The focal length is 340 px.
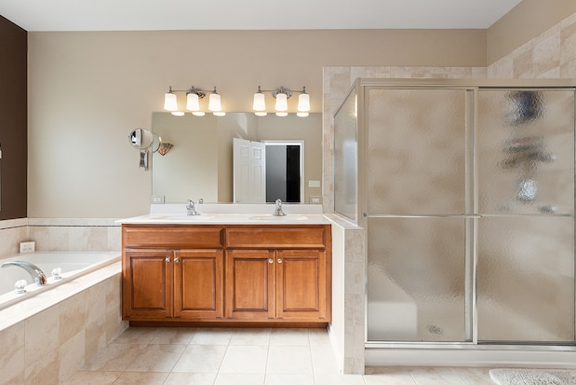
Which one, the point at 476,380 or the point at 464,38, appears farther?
the point at 464,38

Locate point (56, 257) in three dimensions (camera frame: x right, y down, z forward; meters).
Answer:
(-2.04, 0.57, 2.98)

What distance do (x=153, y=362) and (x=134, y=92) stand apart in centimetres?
234

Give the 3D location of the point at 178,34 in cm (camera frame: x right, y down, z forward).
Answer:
(-102, -148, 318)

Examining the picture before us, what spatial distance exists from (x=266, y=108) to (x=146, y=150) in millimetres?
1188

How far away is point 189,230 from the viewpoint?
259cm

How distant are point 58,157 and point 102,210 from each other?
2.10 ft

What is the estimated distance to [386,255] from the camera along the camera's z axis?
2.09 m

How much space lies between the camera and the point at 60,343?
6.22 feet

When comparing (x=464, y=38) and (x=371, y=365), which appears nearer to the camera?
(x=371, y=365)

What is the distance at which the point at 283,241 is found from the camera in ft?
8.46

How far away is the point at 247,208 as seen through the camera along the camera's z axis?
3183mm

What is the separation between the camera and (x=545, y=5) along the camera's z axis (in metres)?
2.47

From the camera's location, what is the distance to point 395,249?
209cm

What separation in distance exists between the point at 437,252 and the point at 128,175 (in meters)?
2.71

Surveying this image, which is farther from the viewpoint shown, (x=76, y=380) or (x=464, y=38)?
(x=464, y=38)

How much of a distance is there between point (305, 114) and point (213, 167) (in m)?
0.99

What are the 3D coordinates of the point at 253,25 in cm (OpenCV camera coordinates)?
(-31, -151, 311)

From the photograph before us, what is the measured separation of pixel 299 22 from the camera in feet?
10.0

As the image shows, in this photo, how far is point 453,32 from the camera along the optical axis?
125 inches

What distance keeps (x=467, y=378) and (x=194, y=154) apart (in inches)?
106
